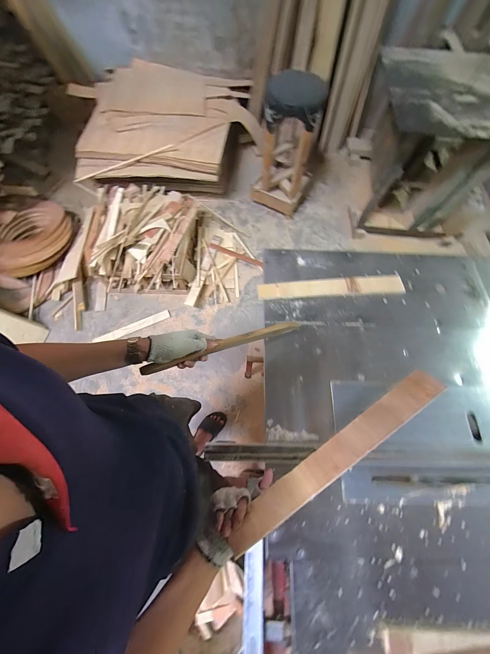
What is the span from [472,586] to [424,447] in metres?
0.283

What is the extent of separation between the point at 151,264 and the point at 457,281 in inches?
54.68

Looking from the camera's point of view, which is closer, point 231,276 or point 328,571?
point 328,571

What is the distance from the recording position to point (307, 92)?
1.096 metres

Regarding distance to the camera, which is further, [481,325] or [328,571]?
[481,325]

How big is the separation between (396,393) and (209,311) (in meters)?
1.190

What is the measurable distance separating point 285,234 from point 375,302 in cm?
100.2

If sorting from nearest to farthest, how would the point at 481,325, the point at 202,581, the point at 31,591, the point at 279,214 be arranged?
the point at 31,591 → the point at 202,581 → the point at 481,325 → the point at 279,214

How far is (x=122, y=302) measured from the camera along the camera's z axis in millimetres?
1536

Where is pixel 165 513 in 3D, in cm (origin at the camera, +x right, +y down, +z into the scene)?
(-10.7, 25.1, 32.9)

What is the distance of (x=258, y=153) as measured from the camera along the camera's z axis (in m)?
1.855

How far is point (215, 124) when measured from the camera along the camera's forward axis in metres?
1.622

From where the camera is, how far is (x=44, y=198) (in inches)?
68.24

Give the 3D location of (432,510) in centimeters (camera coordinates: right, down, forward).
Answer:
(45.3, 44.3, 58.8)

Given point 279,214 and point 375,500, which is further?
point 279,214

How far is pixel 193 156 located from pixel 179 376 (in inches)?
53.76

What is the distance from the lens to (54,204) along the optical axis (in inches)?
66.82

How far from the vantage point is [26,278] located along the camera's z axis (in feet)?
4.943

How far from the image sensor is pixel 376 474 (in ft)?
2.015

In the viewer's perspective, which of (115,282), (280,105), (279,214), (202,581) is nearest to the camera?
(202,581)

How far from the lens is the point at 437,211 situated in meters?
1.397

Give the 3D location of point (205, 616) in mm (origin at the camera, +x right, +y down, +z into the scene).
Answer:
(-137, 1006, 847)

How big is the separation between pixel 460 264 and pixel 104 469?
110.7cm
